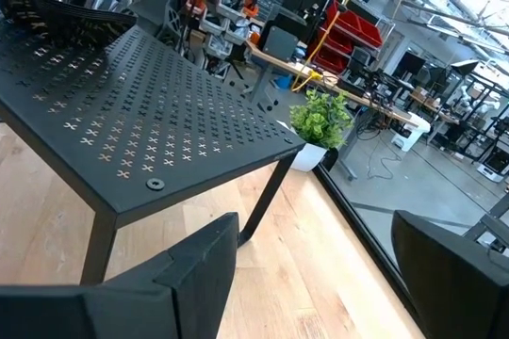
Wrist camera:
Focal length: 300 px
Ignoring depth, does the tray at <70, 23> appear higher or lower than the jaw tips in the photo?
In the photo, the tray at <70, 23> appears higher than the jaw tips.

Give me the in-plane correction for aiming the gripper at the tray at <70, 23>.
Move the gripper 0.182m left and 0.082m up.

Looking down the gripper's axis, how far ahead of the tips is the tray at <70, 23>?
About 0.171m along the axis.

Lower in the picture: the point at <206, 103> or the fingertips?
In the picture, the fingertips appear lower than the point at <206, 103>.

